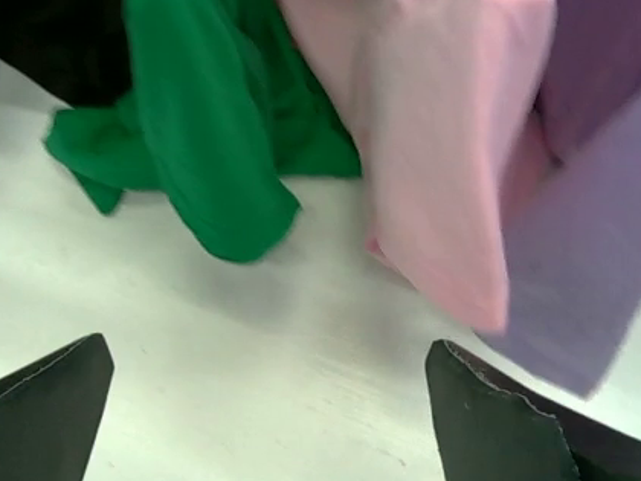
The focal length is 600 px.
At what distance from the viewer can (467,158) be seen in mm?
205

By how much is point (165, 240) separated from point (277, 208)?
6.67 inches

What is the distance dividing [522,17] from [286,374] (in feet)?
1.04

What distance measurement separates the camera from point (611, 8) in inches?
9.24

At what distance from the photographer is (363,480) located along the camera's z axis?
16.23 inches

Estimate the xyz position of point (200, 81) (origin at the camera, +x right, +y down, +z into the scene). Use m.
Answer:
(-0.055, -0.072, 0.277)

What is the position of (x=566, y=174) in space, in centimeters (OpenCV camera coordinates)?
(9.7, -2.6, 24.2)

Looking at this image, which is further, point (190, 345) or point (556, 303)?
point (190, 345)

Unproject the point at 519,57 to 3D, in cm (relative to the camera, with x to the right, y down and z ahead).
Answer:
(6.1, -5.6, 19.2)

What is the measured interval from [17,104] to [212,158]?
325mm

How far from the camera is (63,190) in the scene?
0.50m

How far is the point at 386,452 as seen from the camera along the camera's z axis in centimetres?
41.8

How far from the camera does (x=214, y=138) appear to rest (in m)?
0.30

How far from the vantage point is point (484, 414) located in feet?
0.35

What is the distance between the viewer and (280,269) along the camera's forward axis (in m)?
0.47

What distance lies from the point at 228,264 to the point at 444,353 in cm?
34.9

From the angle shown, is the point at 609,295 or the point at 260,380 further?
the point at 260,380

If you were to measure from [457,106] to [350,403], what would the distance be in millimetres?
284

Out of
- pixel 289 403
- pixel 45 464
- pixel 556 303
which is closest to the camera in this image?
pixel 45 464

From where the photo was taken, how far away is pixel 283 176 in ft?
1.63

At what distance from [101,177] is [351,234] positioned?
198 millimetres

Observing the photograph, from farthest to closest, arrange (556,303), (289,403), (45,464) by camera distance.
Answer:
(289,403) → (556,303) → (45,464)

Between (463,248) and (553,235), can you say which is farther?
(553,235)
